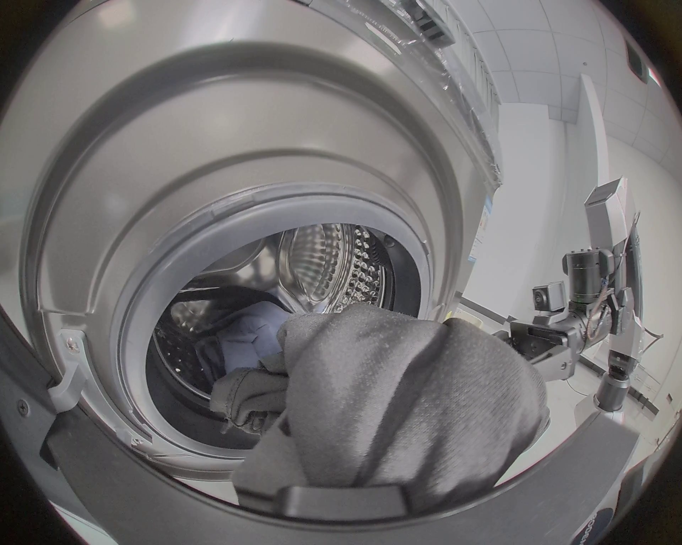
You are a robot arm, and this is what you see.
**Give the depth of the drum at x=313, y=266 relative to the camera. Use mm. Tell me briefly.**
About 473mm from the camera.

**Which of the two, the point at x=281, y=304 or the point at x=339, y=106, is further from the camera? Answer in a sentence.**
The point at x=281, y=304 sits farther back.

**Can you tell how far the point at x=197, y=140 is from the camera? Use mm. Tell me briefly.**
Approximately 55mm.

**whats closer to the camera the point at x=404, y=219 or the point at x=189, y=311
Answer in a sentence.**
I'd say the point at x=404, y=219.

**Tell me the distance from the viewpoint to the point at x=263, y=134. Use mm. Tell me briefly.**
70mm or so.

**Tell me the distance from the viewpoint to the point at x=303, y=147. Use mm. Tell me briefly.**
Somewhere near 83mm.

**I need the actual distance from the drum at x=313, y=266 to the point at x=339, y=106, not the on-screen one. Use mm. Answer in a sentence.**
I get 407mm.

